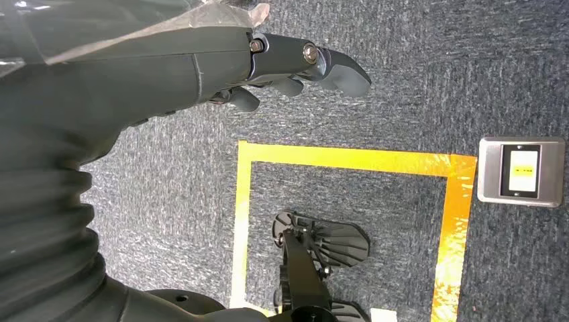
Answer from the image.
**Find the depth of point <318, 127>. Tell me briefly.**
From where the picture was taken, point <318, 127> is about 0.672 meters away.

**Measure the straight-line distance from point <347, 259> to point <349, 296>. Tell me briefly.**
The vector from point <347, 259> to point <349, 296> has a length of 0.090 meters.

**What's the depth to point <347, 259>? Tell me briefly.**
Point <347, 259> has a depth from the camera of 0.648 meters.

